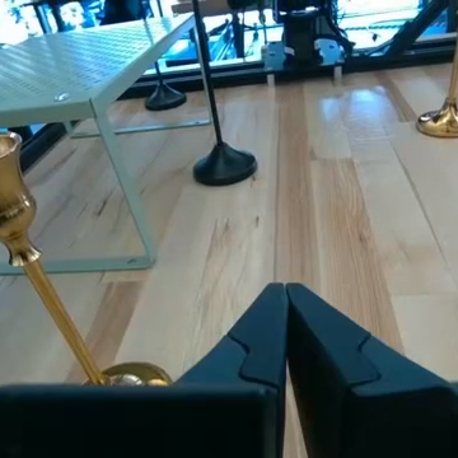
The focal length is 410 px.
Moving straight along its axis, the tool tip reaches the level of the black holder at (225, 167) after 34.2 cm.
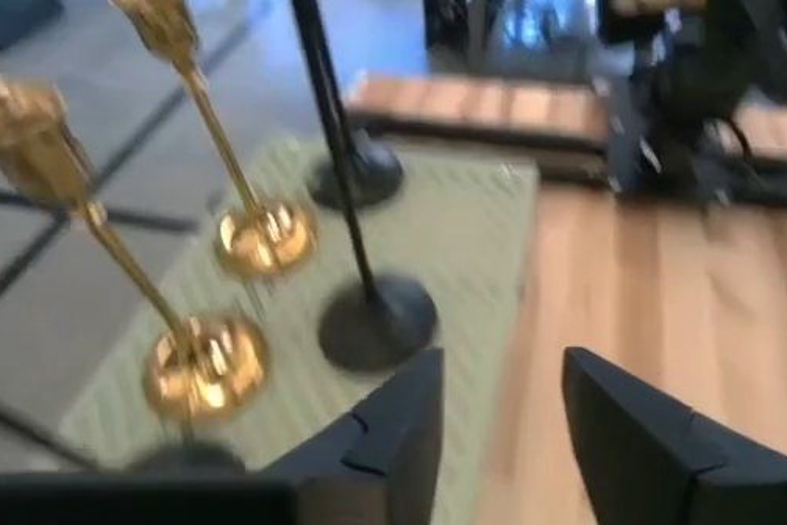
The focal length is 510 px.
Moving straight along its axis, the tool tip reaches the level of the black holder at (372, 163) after 26.4 cm.
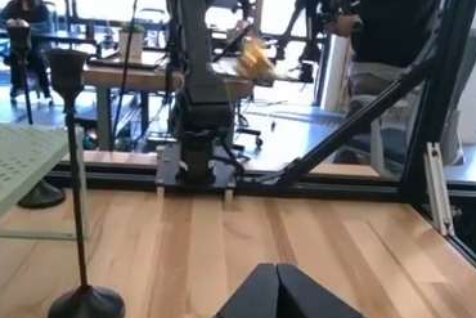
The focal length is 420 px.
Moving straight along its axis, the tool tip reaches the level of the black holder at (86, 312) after 23.6 cm.
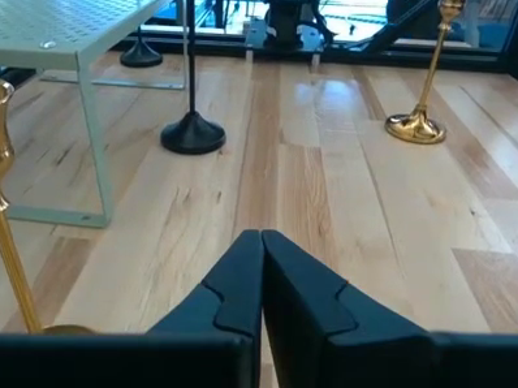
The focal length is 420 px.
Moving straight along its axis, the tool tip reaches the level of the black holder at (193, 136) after 34.1 cm.
